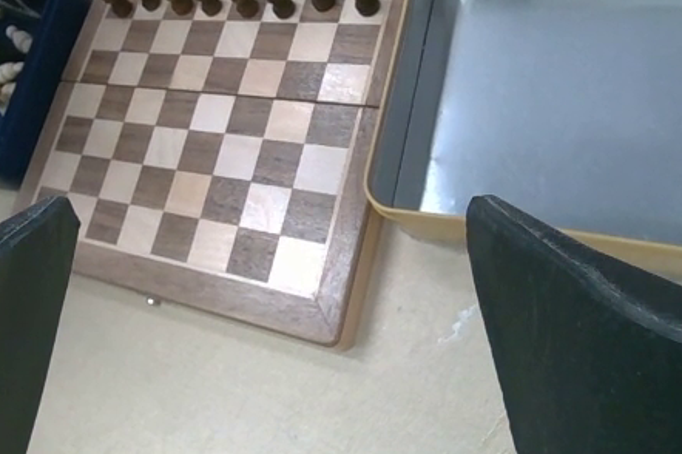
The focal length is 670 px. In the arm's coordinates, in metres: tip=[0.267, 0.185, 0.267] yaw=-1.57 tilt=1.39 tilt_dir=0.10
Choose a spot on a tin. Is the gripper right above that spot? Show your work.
Tin: at (582, 84)
Where the gripper would land: (494, 363)
Error right in the image ≈ 0.072 m
Error up in the image ≈ 0.148 m
Image right, in the arm's axes = (cos(yaw), sin(yaw)) = (cos(-1.57), sin(-1.57)) = (0.001, -1.000)
Image up, in the arm's axes = (-sin(yaw), cos(yaw)) = (1.000, 0.001)
Move = error right * image right + error up * image up = 0.072 * (0.001, -1.000) + 0.148 * (1.000, 0.001) = (0.148, -0.072) m
Target = tip + move = (0.267, 0.185) + (0.148, -0.072) = (0.415, 0.113) m
Distance to move = sqrt(0.148^2 + (-0.072)^2) = 0.165 m
Lined up (within 0.02 m)? 0.165 >= 0.02, so no
